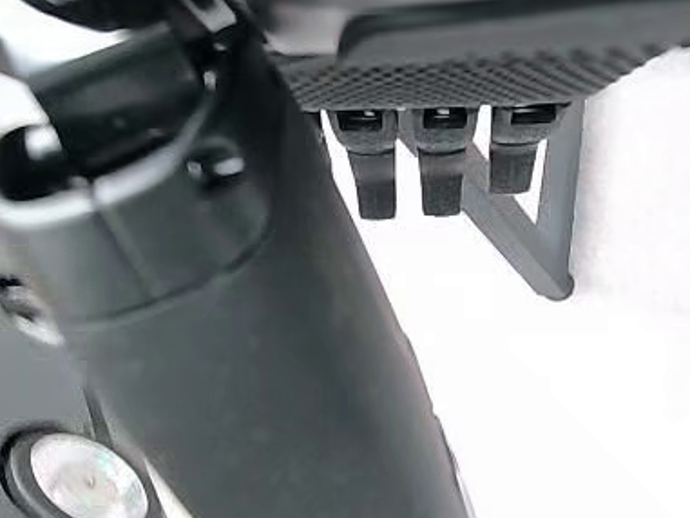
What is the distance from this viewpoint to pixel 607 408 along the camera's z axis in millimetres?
429

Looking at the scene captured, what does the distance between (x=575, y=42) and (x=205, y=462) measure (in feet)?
0.207

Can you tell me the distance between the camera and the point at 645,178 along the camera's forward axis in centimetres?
49.6

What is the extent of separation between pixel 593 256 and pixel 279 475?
491 mm

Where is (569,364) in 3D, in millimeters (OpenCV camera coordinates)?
(193, 90, 464)

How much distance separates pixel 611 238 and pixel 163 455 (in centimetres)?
50.5

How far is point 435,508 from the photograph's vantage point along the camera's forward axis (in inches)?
2.85

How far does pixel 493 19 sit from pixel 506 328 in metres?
0.491

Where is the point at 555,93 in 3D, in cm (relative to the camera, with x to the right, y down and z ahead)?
(3.5, -2.8, 9.1)

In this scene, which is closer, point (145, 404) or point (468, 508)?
point (145, 404)

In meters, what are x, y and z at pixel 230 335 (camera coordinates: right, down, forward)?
(-0.012, 0.008, 0.057)

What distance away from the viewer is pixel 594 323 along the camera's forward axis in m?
0.465

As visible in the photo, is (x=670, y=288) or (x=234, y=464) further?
(x=670, y=288)

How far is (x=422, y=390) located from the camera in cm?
7.4

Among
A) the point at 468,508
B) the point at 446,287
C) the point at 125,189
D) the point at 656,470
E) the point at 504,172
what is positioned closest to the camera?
the point at 125,189

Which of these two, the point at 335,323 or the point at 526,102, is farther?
the point at 526,102

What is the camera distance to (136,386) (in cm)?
5.8

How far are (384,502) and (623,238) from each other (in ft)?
1.591

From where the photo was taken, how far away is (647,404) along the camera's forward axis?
0.412 meters

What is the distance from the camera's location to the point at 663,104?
52.2cm

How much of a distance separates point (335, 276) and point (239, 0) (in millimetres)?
29

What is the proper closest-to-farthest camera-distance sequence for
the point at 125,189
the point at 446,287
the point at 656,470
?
the point at 125,189 → the point at 656,470 → the point at 446,287

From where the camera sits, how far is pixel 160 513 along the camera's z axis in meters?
0.678
